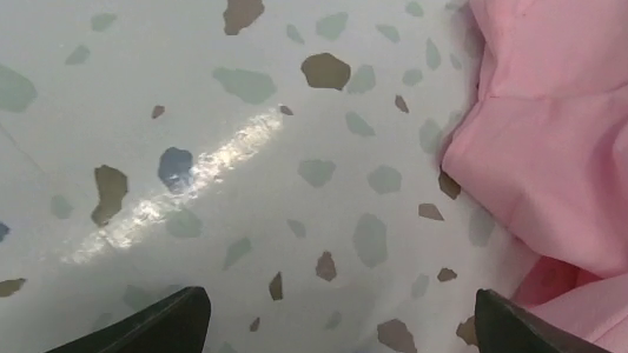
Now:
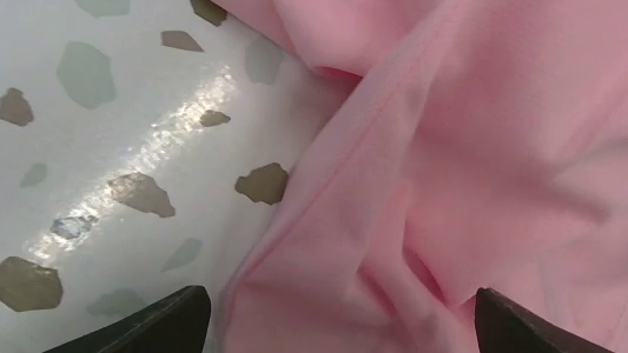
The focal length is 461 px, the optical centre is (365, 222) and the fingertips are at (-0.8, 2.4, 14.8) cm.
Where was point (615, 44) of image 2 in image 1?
out of view
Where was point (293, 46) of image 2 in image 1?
[512, 224]
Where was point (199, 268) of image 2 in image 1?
out of view
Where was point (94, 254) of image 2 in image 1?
out of view
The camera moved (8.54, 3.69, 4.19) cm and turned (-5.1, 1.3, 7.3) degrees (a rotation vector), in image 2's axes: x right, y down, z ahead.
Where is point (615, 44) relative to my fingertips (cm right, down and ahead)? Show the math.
In image 1: out of view, so can't triangulate
Estimated depth ≈ 12.8 cm
Right of the camera = (x - centre x) * depth / focal length = (615 - 365) * 12.8 / 461 = 6.9 cm
Down from the camera = (y - centre y) * depth / focal length = (44 - 222) * 12.8 / 461 = -4.9 cm
Offset = (right, down, depth) - fingertips = (6.9, -4.9, 12.8) - (-0.8, 2.4, 14.8) = (7.7, -7.3, -2.0) cm
Between the fingers? no
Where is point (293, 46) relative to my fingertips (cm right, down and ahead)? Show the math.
In image 1: (512, 224)
Lens distortion: small
Without the rotation = (512, 224) rotated by (5.1, -1.3, -7.3) degrees = (498, 165)
Parallax in x = 498 - 293 = 205 px
Pixels from centre = 498 - 365 = 133 px
Depth = (focal length * move right - pixels from centre * move ahead) / parallax = (461 * 8.54 - 133 * 4.19) / 205 = (3936.94 - 557.27) / 205 = 3379.67 / 205 = 16.5 cm
Right of the camera = (x - centre x) * depth / focal length = (293 - 365) * 16.5 / 461 = -2.6 cm
Down from the camera = (y - centre y) * depth / focal length = (46 - 222) * 16.5 / 461 = -6.3 cm
Offset = (right, down, depth) - fingertips = (-2.6, -6.3, 16.5) - (-0.8, 2.4, 14.8) = (-1.8, -8.7, 1.7) cm
Between the fingers? no
